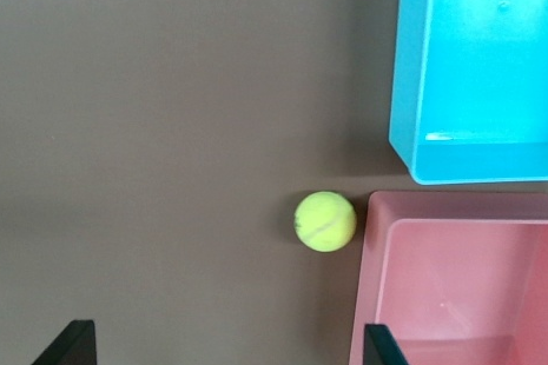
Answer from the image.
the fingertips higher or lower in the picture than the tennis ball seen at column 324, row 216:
Lower.
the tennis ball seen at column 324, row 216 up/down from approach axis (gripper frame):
Down: 3 cm.
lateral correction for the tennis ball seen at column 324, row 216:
Right.
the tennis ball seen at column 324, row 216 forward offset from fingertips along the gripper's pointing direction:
32 cm.
